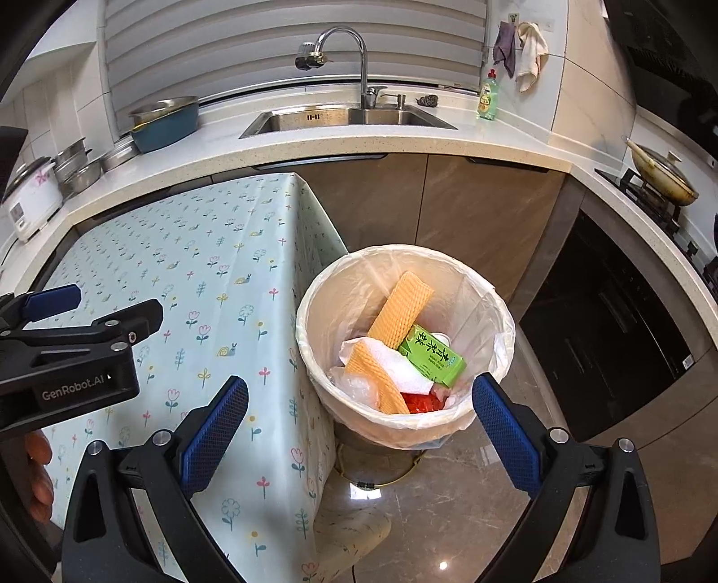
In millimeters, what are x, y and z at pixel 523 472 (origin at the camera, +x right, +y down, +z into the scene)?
(49, 52, 62)

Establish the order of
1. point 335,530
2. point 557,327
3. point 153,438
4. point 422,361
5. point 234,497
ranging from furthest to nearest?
point 557,327 > point 422,361 > point 335,530 > point 234,497 > point 153,438

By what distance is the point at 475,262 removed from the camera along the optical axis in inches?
35.03

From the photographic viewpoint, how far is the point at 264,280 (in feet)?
1.021

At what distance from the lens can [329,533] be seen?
8.51 inches

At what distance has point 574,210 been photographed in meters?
0.660

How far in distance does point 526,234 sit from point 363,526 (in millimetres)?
949

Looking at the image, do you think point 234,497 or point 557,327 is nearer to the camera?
point 234,497

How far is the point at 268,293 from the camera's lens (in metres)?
0.297

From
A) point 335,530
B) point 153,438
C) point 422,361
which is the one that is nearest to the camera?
point 153,438

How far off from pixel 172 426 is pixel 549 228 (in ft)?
3.599

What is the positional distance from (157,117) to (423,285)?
945mm

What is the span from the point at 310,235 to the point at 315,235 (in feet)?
0.306

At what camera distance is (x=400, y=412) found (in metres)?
0.306

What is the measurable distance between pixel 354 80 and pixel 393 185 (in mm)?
661

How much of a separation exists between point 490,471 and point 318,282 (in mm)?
904

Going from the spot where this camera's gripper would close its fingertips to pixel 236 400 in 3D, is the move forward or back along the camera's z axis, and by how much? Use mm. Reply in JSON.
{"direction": "back", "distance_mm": 33}

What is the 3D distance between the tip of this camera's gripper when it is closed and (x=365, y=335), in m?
0.351

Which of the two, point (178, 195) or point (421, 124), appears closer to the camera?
point (178, 195)

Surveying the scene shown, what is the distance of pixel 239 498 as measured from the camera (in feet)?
0.521

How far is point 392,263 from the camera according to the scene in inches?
15.67

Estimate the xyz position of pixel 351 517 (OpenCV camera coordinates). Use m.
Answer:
(-0.012, 0.287, 0.289)

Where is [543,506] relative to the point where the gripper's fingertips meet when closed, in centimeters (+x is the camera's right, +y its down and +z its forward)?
(4.0, 1.0, -9.0)

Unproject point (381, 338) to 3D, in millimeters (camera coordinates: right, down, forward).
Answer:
(31, 55, 417)

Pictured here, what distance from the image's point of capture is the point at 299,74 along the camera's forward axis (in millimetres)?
803

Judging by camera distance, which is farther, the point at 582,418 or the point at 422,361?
the point at 582,418

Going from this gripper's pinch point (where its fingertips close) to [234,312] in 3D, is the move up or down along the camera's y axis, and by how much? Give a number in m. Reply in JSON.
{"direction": "up", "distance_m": 0.025}
